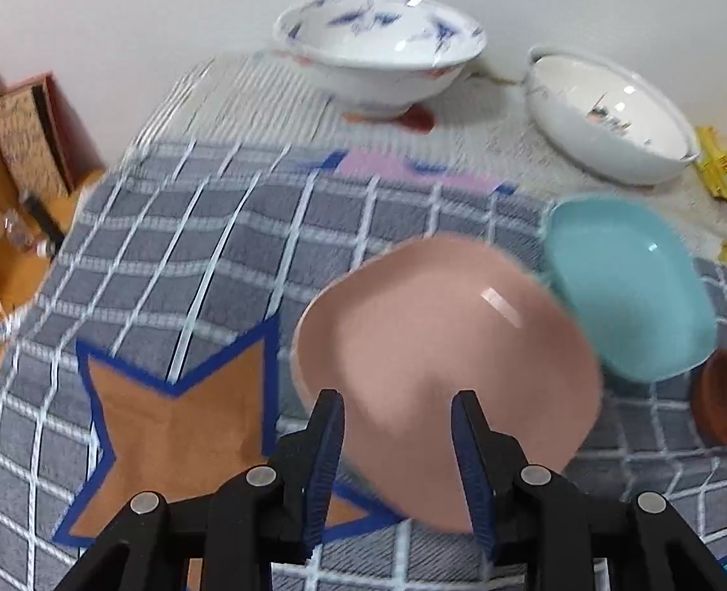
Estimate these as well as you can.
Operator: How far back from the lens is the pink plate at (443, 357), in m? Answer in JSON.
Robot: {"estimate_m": 0.201}
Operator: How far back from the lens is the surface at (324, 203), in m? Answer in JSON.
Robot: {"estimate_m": 0.256}
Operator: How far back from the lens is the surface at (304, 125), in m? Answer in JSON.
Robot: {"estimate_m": 0.322}
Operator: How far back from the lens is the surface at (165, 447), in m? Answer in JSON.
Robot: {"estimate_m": 0.172}
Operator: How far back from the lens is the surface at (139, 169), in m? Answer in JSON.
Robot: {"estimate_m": 0.283}
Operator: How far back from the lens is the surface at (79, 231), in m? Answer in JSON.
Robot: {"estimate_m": 0.251}
